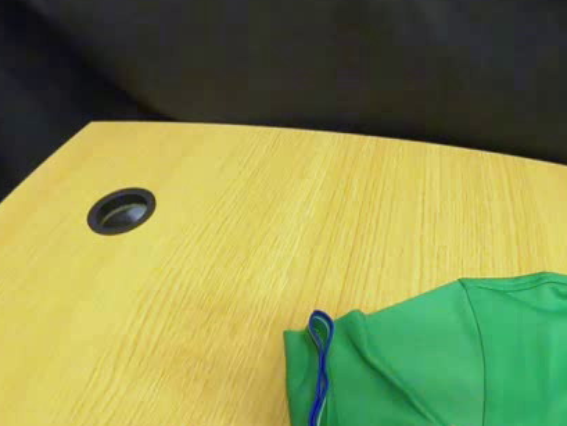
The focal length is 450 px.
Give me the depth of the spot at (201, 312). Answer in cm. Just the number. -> 23.5
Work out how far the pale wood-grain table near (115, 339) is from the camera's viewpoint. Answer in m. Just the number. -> 0.221
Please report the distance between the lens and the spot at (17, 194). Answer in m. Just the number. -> 0.343
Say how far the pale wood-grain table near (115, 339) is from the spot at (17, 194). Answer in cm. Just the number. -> 21.2
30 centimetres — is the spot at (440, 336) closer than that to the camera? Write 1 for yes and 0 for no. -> 1
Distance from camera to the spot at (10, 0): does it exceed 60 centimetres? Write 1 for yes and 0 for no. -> 0
